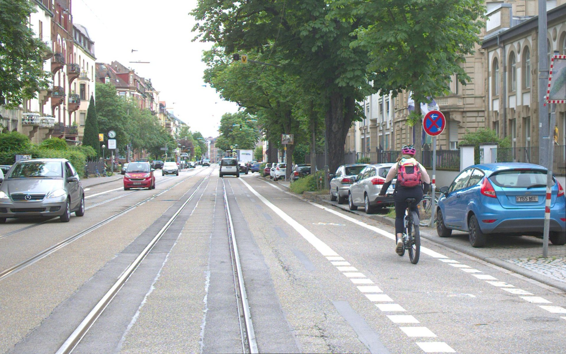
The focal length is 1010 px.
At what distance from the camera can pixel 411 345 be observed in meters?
8.46

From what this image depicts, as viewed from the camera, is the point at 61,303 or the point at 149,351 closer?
the point at 149,351

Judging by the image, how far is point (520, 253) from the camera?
1651cm

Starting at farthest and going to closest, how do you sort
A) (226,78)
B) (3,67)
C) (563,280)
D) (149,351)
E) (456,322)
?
(226,78), (3,67), (563,280), (456,322), (149,351)

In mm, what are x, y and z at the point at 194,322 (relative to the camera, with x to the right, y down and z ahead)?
(-790, 1357, 9249)

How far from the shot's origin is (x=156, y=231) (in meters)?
20.7

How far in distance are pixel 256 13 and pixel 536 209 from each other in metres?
30.9

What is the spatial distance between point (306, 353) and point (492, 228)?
9.86m

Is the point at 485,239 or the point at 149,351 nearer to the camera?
the point at 149,351

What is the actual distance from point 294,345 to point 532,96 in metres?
44.2

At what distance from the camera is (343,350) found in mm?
8209

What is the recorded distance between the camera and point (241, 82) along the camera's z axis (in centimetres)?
7312

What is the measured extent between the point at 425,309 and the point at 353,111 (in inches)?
1360

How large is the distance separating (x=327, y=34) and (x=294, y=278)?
26304 millimetres

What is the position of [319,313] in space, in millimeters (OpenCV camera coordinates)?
(389, 1408, 10221)

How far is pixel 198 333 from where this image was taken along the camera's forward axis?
884cm

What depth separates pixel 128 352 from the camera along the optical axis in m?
7.91

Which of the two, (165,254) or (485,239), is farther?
(485,239)

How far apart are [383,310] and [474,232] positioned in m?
8.36

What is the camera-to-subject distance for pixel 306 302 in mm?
10848

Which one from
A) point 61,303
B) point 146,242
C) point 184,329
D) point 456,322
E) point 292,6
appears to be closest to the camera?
point 184,329

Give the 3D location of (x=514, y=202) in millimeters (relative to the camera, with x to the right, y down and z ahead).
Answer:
(3966, 485, 17144)

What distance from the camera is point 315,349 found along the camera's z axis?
826cm
